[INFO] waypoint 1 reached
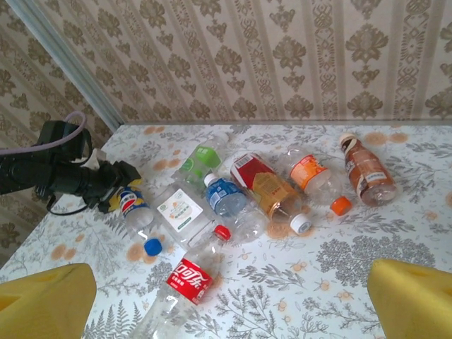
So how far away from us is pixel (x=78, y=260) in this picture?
58.9 cm.
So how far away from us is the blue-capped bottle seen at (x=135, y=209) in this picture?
54.8 cm.
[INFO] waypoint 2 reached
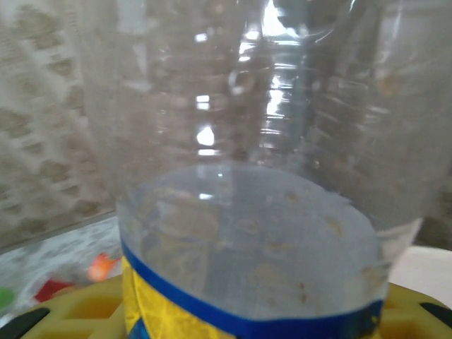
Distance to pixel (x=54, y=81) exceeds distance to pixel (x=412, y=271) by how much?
25.8 cm.
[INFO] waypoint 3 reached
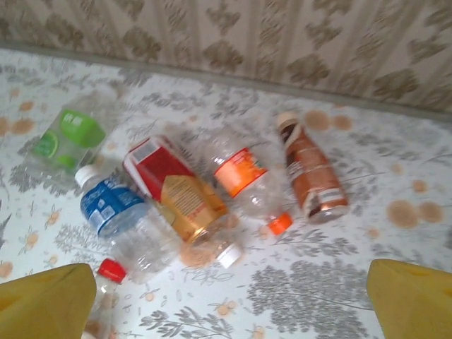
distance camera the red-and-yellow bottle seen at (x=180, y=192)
31.6 cm.
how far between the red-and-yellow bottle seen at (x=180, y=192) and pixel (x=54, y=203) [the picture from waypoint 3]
19.3 cm.
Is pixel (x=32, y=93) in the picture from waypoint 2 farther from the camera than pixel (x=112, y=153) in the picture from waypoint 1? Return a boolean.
False
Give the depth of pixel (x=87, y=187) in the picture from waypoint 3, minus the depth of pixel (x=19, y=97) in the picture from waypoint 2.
-16.6 cm.
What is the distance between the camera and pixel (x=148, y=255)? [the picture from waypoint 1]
53.9 cm.
